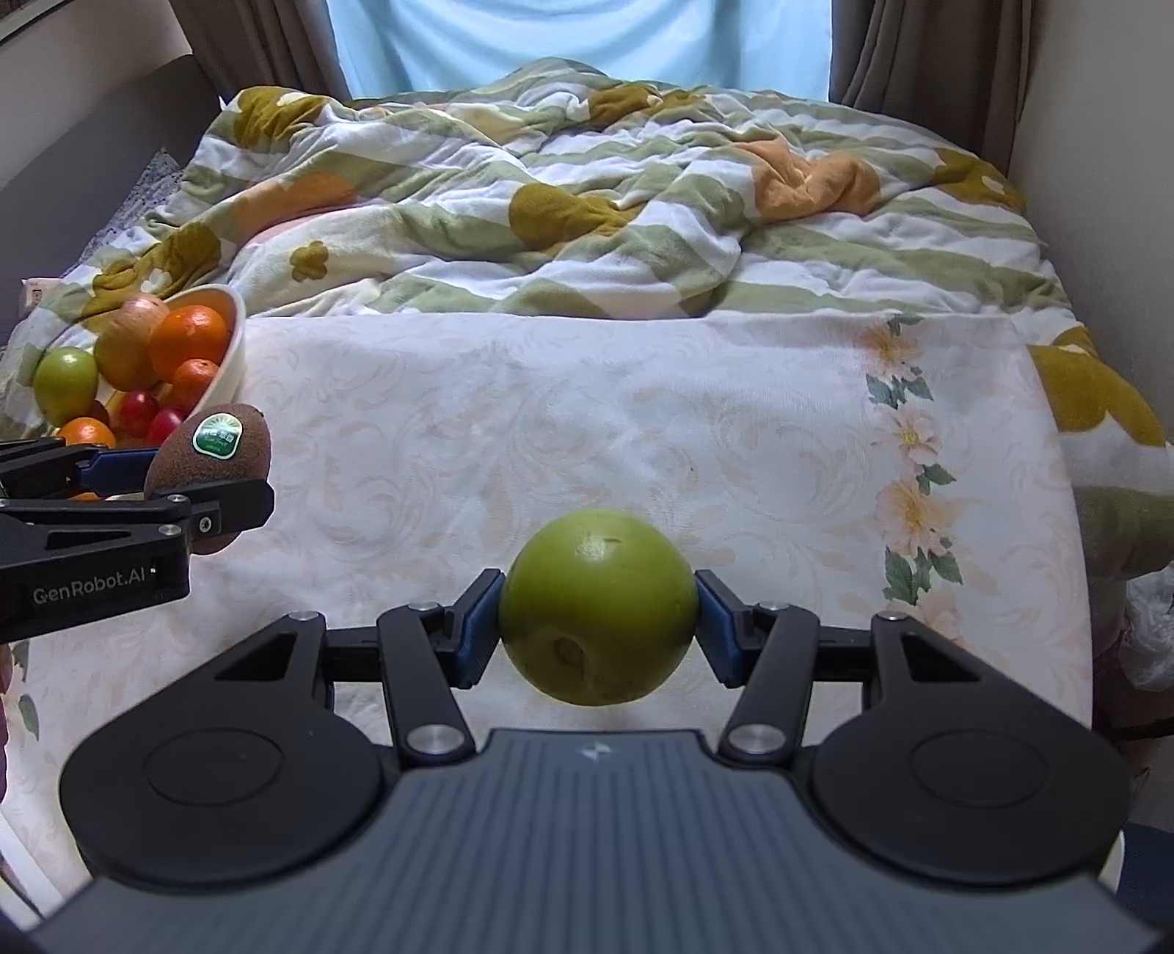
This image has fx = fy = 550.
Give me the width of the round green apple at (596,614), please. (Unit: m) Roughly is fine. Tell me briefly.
Probably around 0.04 m.

